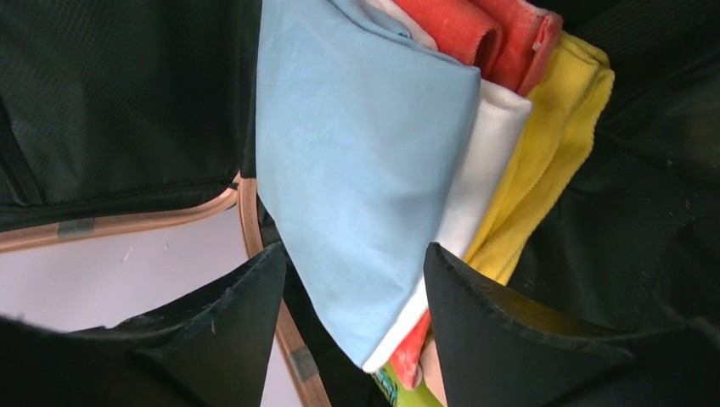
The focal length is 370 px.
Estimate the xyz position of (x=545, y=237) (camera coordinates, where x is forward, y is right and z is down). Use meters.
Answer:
(0.209, 0.106, 0.018)

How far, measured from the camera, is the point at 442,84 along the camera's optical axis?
137mm

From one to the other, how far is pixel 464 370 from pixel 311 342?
307 millimetres

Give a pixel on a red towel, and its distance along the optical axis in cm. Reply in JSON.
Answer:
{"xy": [463, 25], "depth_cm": 14.7}

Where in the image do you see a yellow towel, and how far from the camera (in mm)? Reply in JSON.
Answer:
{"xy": [552, 144], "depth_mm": 181}

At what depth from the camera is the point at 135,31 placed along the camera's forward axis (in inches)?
11.62

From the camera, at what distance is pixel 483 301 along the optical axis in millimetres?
87

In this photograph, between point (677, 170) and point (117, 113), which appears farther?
point (117, 113)

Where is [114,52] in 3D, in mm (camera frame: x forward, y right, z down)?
(297, -201, -126)

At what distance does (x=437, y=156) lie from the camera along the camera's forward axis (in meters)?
0.153

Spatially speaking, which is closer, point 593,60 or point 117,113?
point 593,60

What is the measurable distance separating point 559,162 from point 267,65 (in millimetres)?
218

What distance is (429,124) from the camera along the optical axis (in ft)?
0.490

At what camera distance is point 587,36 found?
6.34 inches

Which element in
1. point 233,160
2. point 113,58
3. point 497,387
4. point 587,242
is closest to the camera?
point 497,387

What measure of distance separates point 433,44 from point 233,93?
28.7 cm

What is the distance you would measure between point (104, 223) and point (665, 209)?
0.496 metres

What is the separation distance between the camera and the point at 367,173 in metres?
0.207

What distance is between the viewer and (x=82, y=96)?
1.001 ft
